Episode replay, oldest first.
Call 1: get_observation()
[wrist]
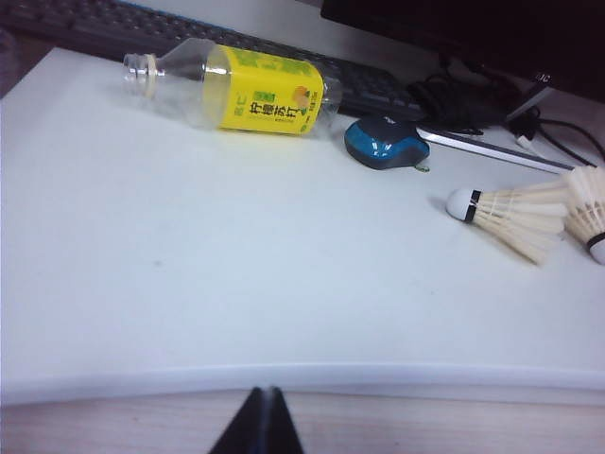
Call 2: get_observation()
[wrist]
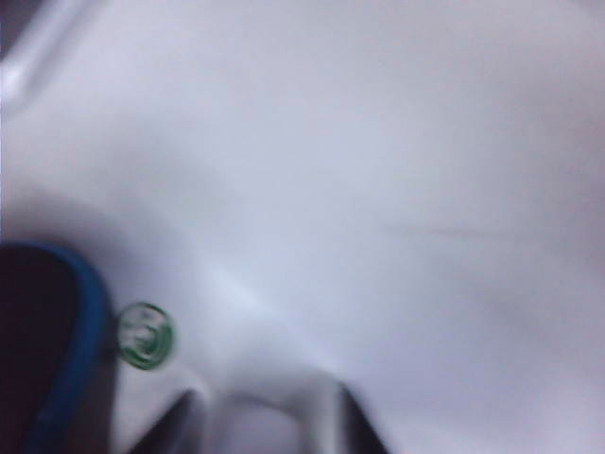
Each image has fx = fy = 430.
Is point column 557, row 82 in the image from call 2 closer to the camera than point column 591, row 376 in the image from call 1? yep
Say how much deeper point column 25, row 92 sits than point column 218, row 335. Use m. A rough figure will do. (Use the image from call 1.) 0.11
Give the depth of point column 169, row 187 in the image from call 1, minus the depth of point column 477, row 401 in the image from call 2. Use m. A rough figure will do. 0.18
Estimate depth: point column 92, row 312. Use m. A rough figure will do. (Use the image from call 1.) 0.19
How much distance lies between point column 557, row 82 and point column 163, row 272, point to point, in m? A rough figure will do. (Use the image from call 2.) 0.10
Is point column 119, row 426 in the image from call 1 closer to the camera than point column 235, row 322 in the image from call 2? nope
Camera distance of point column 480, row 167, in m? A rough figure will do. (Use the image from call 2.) 0.09
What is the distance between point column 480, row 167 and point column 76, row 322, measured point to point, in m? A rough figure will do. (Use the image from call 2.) 0.09
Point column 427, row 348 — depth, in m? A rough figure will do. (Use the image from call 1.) 0.24
